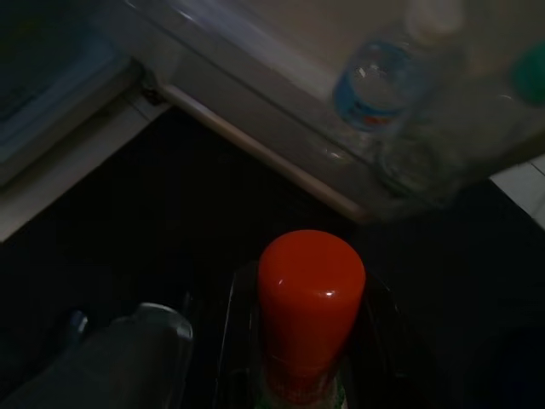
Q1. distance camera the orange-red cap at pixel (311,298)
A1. 7 centimetres

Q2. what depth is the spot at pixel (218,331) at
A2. 7 centimetres

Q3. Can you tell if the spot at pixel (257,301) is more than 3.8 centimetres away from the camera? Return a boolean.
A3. True

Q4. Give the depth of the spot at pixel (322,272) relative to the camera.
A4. 7 centimetres

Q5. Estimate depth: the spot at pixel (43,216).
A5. 55 centimetres

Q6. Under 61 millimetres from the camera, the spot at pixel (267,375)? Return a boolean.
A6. False

